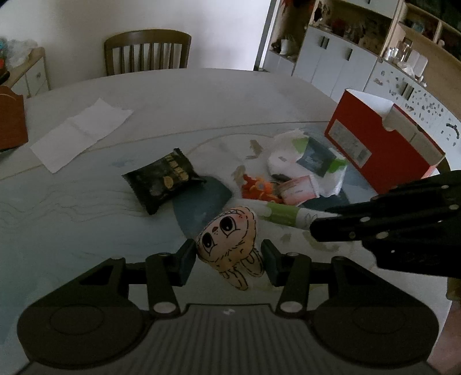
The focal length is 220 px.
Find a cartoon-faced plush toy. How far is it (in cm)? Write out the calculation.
Pixel: (228, 239)
Opposite edges: (216, 270), (256, 226)
Span in pixels = sqrt((256 - 216)**2 + (270 - 226)**2) = 59 px
Actual span ~ 4.0 cm
Distance = focal length * actual span / span in pixels = 220 * 4.0 / 59 = 14.9 cm
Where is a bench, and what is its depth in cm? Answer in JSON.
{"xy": [144, 95], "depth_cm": 37.5}
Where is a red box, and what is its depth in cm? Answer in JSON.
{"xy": [383, 144], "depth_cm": 28.4}
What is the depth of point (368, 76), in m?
1.514
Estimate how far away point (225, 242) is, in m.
0.141
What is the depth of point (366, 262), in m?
0.220
